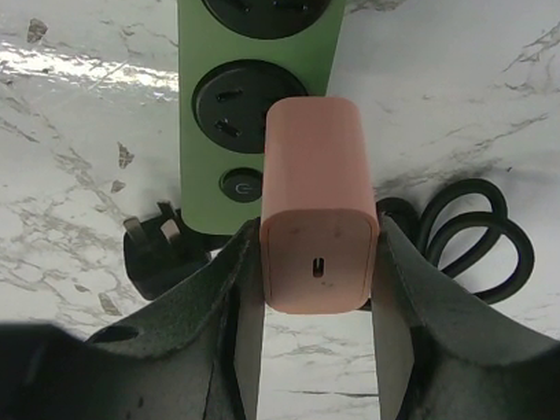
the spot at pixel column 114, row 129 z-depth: 22 centimetres
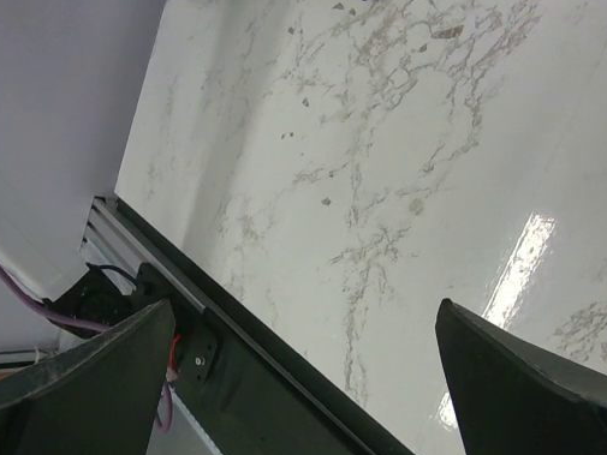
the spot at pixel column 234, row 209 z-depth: 52 centimetres
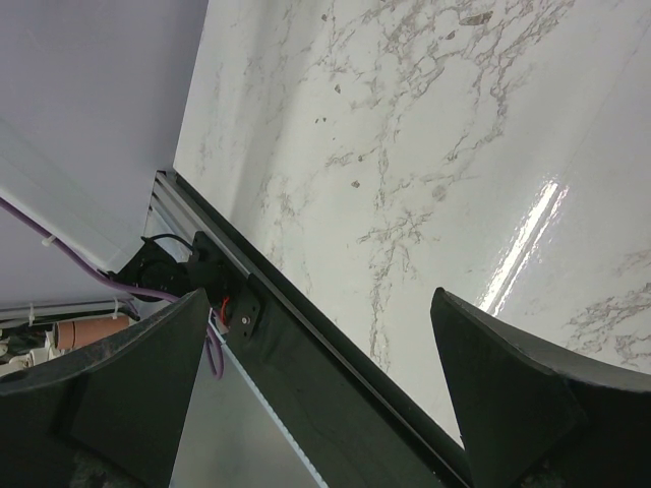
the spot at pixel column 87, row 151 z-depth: 67 centimetres
